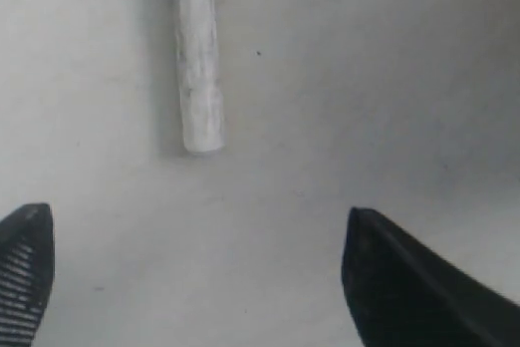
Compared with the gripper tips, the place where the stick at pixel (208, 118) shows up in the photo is higher.
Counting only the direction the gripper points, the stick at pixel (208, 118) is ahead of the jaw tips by 5.2 cm.
